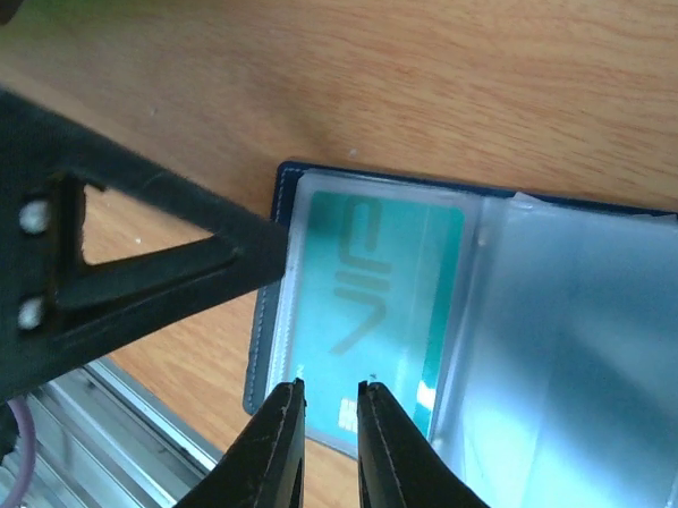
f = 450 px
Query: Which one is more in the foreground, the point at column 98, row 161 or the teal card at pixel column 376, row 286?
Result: Should be the point at column 98, row 161.
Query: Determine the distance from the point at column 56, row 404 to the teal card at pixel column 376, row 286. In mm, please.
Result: ~211 mm
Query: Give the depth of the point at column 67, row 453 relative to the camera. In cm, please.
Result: The depth is 24.3 cm.
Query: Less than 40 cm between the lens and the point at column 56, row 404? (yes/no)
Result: yes
